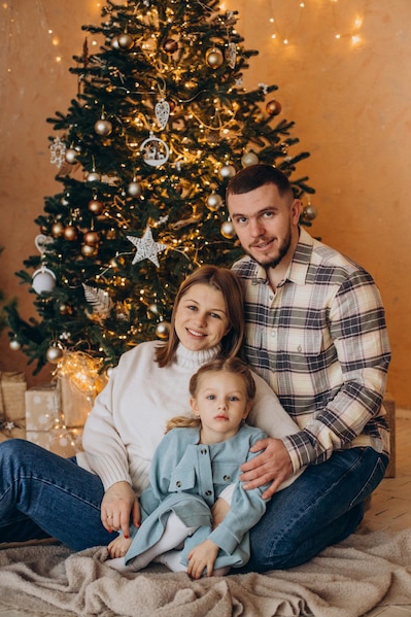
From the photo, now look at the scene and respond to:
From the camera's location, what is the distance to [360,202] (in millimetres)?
4344

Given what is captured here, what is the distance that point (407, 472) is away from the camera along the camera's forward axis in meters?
3.19

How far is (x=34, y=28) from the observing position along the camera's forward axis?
4453 millimetres

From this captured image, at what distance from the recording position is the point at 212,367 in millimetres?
2058

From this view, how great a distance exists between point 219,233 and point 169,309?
36 centimetres

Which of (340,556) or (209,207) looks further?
(209,207)

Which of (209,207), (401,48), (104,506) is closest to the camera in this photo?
(104,506)

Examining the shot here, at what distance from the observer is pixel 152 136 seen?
9.91ft

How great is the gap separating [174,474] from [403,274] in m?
2.60

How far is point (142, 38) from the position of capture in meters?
3.14

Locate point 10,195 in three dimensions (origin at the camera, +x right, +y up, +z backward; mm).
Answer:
(-1138, 662, -4484)

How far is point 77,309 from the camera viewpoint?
3121 millimetres

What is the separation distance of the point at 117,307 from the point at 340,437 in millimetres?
1388

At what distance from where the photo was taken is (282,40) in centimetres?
451

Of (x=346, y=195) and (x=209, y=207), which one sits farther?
(x=346, y=195)

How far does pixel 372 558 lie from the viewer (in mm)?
2091

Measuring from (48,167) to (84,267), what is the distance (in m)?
1.63

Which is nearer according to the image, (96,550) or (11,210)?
(96,550)

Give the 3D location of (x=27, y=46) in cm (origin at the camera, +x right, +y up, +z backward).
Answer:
(-104, 152, -445)

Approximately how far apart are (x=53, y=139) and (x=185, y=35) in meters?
0.71

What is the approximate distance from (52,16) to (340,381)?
10.7 feet

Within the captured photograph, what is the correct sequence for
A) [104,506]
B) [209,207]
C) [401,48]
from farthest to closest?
[401,48] → [209,207] → [104,506]

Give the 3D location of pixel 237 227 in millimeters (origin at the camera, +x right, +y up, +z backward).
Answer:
(95, 242, -2277)
